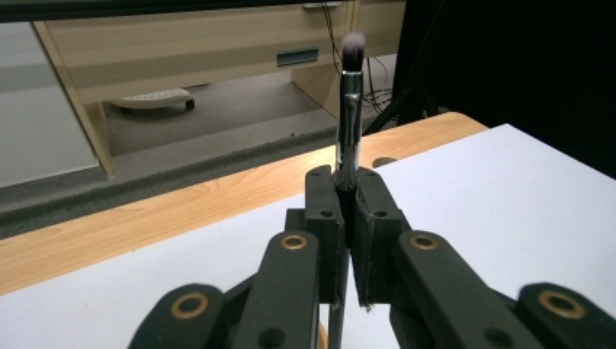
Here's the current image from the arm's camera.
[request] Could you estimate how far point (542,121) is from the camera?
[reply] Its depth is about 1125 mm.
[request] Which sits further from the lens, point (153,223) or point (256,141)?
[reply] point (256,141)
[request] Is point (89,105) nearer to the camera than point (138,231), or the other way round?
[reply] Point (138,231) is nearer the lens.
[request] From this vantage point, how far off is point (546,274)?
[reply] 314 mm.
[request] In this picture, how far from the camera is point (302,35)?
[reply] The depth is 1396 mm.
